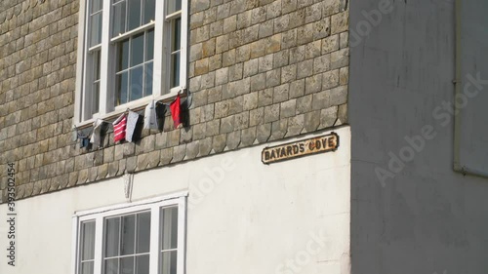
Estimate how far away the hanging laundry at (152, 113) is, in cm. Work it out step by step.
Edge pixels: (153, 100), (155, 130)
Actual span ≈ 37.6 cm
Span in pixels = √((155 - 153)² + (130 - 100)²) = 30 px
Focal length ≈ 1150 px
Distance from the camera = focal length × actual span / span in pixels = 1150 × 37.6 / 30 = 1441.3 cm
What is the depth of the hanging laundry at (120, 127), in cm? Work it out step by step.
Edge pixels: (121, 115), (118, 142)
Actual span ≈ 35.4 cm
Span in pixels = √((121 - 118)² + (142 - 115)²) = 27 px
Distance from the camera = focal length × actual span / span in pixels = 1150 × 35.4 / 27 = 1507.8 cm
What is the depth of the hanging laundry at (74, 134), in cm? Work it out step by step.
Edge pixels: (75, 126), (74, 141)
Actual span ≈ 21.1 cm
Span in pixels = √((75 - 74)² + (141 - 126)²) = 15 px
Distance from the camera = focal length × actual span / span in pixels = 1150 × 21.1 / 15 = 1617.7 cm
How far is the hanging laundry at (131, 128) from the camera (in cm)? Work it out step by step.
Edge pixels: (134, 111), (126, 141)
Actual span ≈ 38.8 cm
Span in pixels = √((134 - 126)² + (141 - 111)²) = 31 px
Distance from the camera = focal length × actual span / span in pixels = 1150 × 38.8 / 31 = 1439.4 cm
